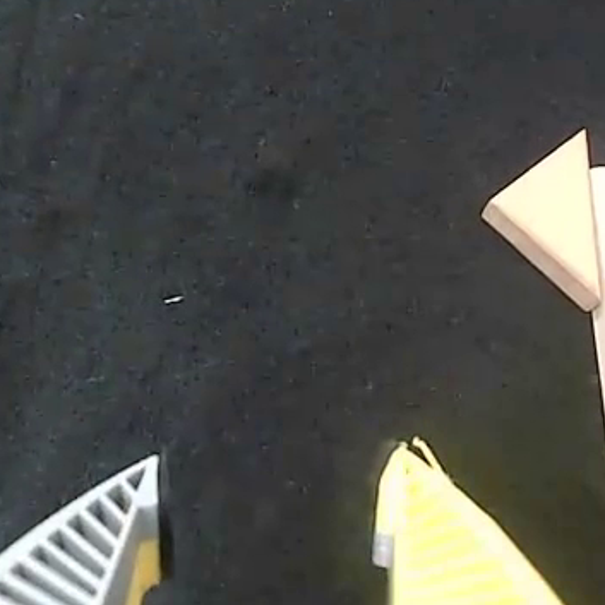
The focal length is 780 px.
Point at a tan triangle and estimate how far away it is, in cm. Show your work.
Location: (542, 215)
Edge pixels: (493, 228), (594, 219)
Size in pixels = sqrt((594 - 493)^2 + (228 - 219)^2) = 101 px
Actual size: about 2.3 cm
Depth = focal length * actual size / size in pixels = 780 * 2.3 / 101 = 17.8 cm
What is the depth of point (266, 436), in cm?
17.6
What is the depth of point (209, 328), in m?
0.185
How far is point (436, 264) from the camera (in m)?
0.190
